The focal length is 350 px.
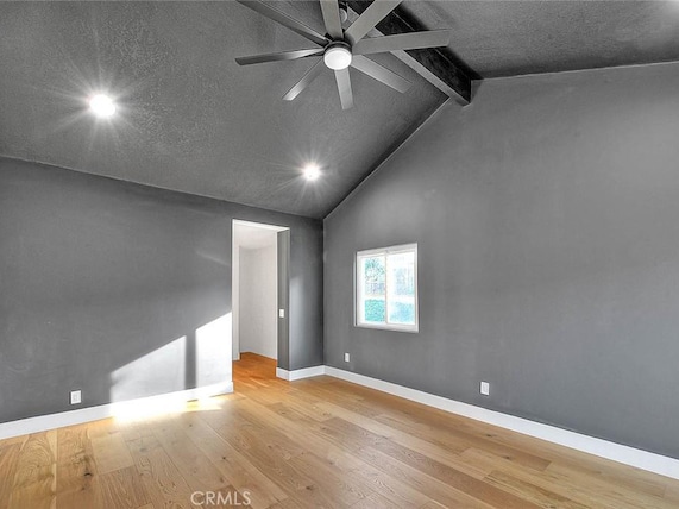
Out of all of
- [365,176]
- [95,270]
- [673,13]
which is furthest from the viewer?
[365,176]

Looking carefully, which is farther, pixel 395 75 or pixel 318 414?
pixel 318 414

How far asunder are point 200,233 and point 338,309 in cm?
236

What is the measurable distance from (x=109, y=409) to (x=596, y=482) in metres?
4.49

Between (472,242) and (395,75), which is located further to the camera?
(472,242)

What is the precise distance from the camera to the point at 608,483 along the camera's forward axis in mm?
2576

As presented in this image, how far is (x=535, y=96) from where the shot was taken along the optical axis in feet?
11.6

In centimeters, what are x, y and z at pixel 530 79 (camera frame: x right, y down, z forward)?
(191, -175, 357)

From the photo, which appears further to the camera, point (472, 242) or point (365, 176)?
point (365, 176)

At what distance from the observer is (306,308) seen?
18.4ft

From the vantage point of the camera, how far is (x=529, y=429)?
11.1 ft

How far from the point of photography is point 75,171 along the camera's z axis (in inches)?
146

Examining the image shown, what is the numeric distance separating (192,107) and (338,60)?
5.52 ft

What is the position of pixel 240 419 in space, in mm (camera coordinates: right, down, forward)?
(-1054, 1754, 3710)

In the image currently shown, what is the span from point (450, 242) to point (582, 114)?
1.68 m

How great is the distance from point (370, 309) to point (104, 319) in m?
3.31

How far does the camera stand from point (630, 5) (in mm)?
2353

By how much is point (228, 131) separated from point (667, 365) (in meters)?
4.34

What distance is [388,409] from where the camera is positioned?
405cm

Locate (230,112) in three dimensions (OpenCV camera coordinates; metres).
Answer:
(-1.09, -1.42, 3.47)

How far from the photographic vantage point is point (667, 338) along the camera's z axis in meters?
2.74

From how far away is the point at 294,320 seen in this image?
5.44 metres

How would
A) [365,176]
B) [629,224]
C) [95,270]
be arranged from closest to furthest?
1. [629,224]
2. [95,270]
3. [365,176]
